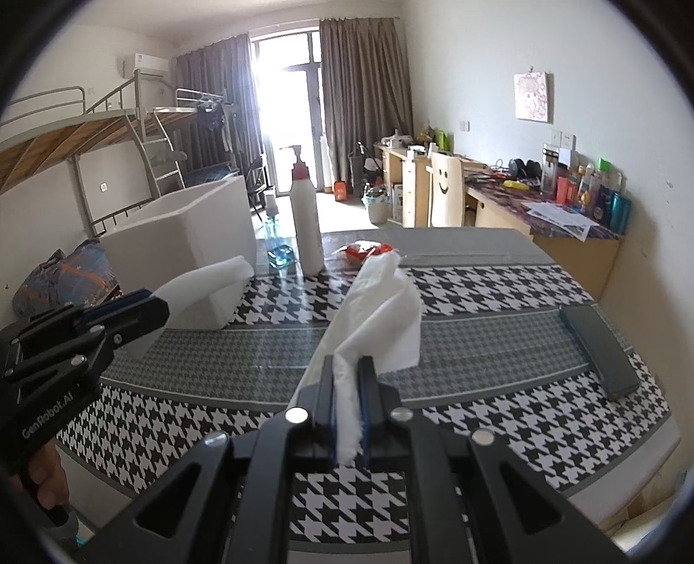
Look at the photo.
depth reading for point (188, 309) = 0.29 meters.
proximity winner point (392, 173) vs point (440, 328) = Point (440, 328).
closer to viewer point (538, 208) vs point (462, 470) = Point (462, 470).
distance between point (392, 173) and point (188, 309) = 2.52 meters.
depth to point (194, 231) = 0.24 meters.
measured depth of point (283, 293) = 0.37 meters.
